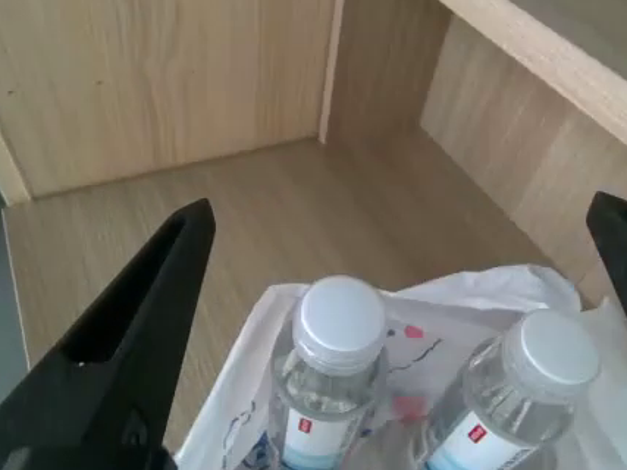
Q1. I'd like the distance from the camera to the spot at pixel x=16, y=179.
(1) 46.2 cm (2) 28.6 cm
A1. (1)

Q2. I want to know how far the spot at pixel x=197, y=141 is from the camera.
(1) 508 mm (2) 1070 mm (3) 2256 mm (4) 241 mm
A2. (1)

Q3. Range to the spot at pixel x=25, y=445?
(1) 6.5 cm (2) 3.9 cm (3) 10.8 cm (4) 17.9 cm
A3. (1)

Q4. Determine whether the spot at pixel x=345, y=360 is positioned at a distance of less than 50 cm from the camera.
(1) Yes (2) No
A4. (1)

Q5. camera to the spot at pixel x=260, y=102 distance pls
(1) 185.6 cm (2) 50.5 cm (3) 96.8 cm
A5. (2)

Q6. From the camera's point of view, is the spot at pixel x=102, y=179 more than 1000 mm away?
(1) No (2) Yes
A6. (1)

